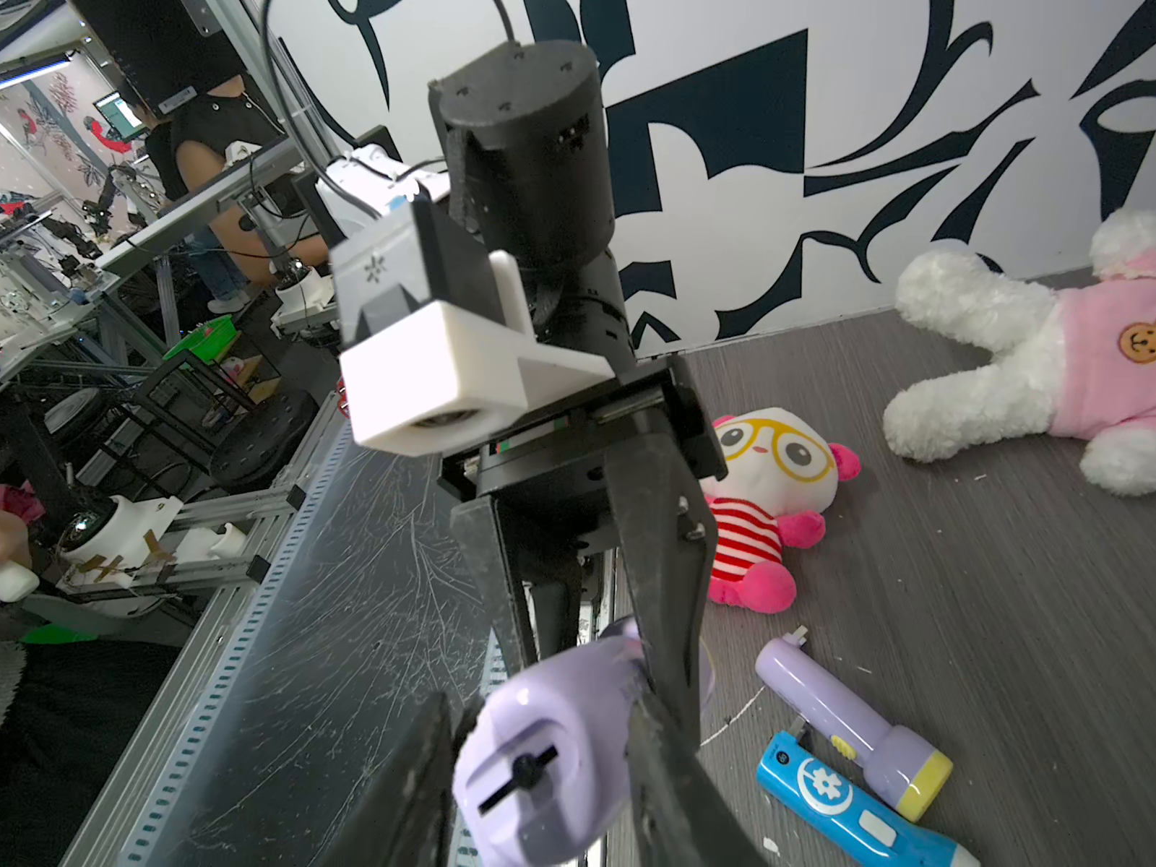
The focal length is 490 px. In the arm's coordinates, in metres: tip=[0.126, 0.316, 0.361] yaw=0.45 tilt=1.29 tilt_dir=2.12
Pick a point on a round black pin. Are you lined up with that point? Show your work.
Round black pin: at (524, 773)
Spot straight below the gripper: (579, 742)
Error right in the image ≈ -0.012 m
Error up in the image ≈ -0.005 m
Image right, in the arm's axes = (cos(yaw), sin(yaw)) = (cos(0.45), sin(0.45)) = (0.900, 0.435)
Image up, in the arm's axes = (-sin(yaw), cos(yaw)) = (-0.435, 0.900)
Move = error right · image right + error up · image up = -0.012 · (0.900, 0.435) + (-0.005) · (-0.435, 0.900) = (-0.009, -0.010) m
Goal = tip + move = (0.126, 0.316) + (-0.009, -0.010) = (0.117, 0.306) m
Distance to move = √((-0.009)² + (-0.010)²) = 0.013 m
Lined up (within 0.02 m)? 0.013 < 0.02, so yes
